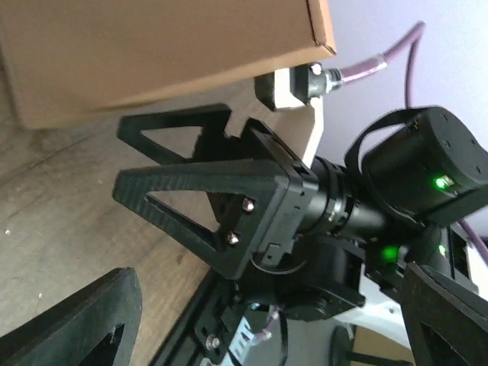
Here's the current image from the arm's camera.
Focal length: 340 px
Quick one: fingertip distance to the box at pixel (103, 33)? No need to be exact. 7 inches
